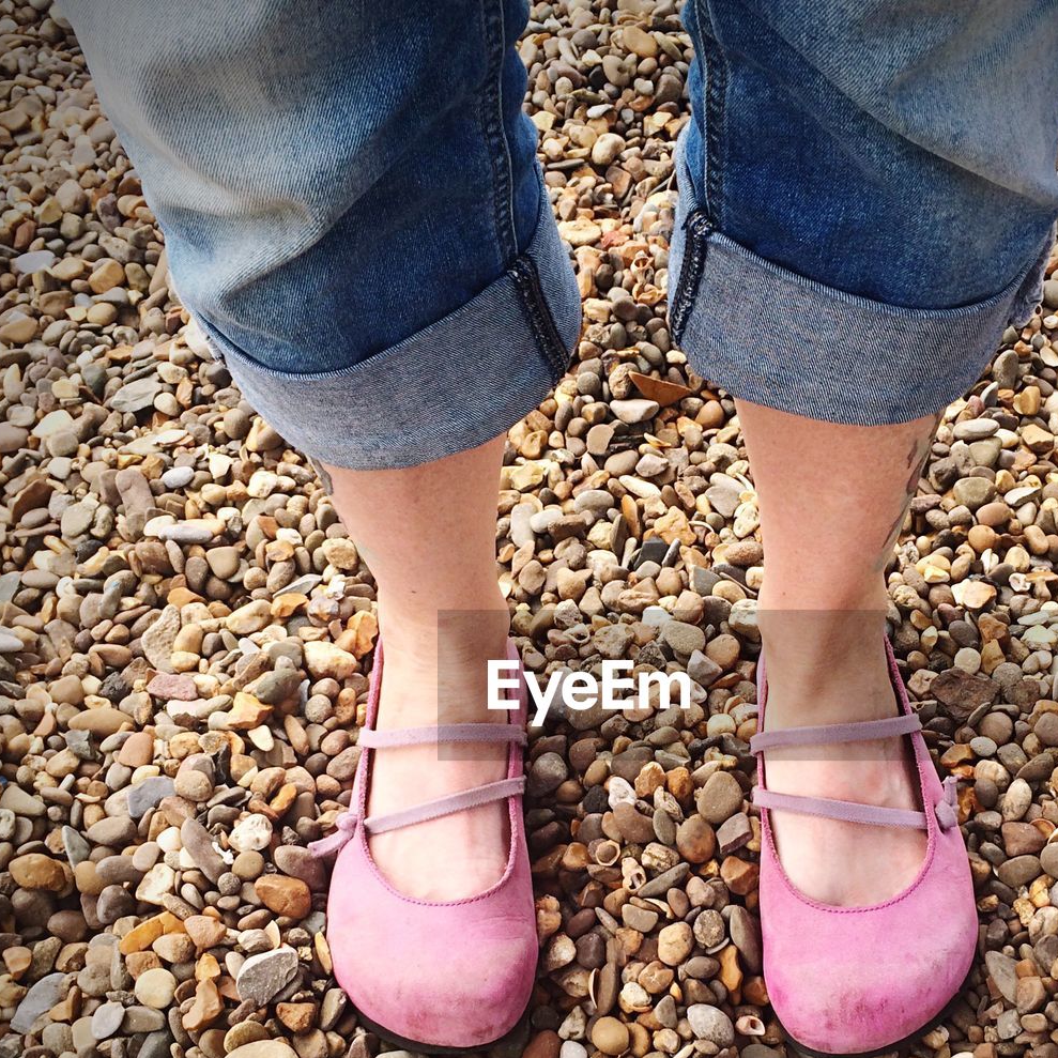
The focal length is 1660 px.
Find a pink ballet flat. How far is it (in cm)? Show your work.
Position in the image: (867, 944)
Endpoints: (862, 1055), (887, 640)
Size in the image = √((887 - 862)² + (1055 - 640)²) = 416 px
Physical size ≈ 20.1 cm
Distance = focal length · physical size / size in the image = 1660 · 20.1 / 416 = 80.2 cm
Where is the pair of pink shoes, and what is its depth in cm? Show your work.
Position in the image: (799, 937)
Endpoints: (328, 915), (975, 909)
Size in the image = √((975 - 328)² + (915 - 909)²) = 647 px
Physical size ≈ 31.2 cm
Distance = focal length · physical size / size in the image = 1660 · 31.2 / 647 = 80.0 cm
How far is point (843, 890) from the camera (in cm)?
81.3
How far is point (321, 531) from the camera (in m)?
1.011
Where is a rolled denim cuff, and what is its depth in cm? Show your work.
Position in the image: (829, 333)
Endpoints: (671, 306), (991, 357)
Size in the image = √((991 - 671)² + (357 - 306)²) = 324 px
Physical size ≈ 13.1 cm
Distance = focal length · physical size / size in the image = 1660 · 13.1 / 324 = 67.1 cm
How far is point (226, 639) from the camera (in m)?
0.960
